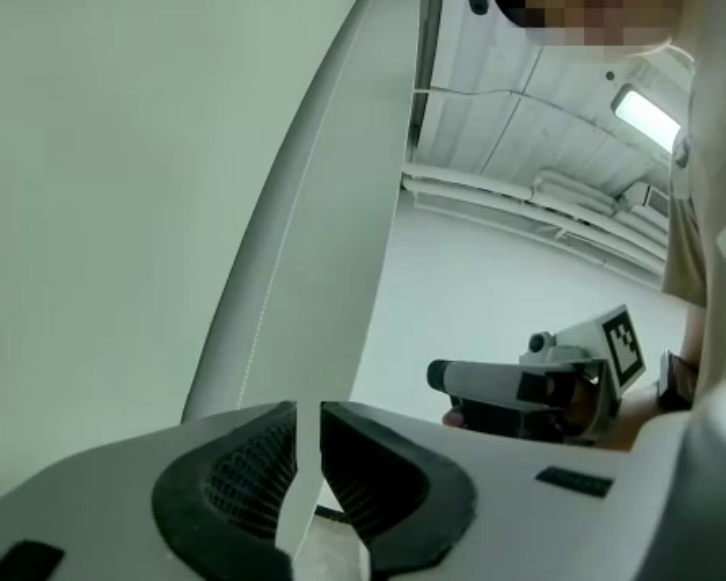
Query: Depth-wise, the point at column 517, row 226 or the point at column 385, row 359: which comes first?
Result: the point at column 385, row 359
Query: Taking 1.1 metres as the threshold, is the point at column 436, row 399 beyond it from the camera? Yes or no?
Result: yes
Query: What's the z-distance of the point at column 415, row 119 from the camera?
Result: 1.65 metres
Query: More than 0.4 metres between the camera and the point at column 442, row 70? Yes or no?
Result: yes
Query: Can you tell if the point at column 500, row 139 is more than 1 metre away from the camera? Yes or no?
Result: yes
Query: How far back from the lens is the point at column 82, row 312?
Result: 0.10 metres
